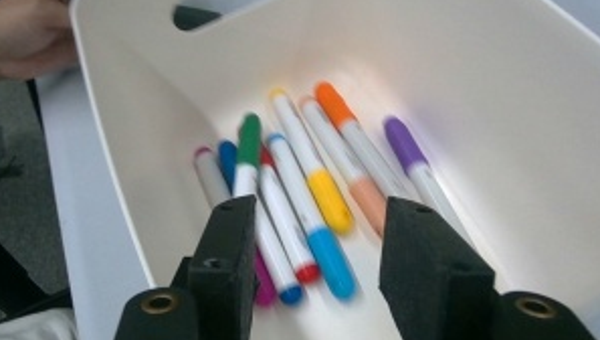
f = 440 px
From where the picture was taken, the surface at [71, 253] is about 30.8cm away.
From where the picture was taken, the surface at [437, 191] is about 28.1cm away.
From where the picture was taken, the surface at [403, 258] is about 9.2cm away.
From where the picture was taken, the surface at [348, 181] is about 29.4cm away.
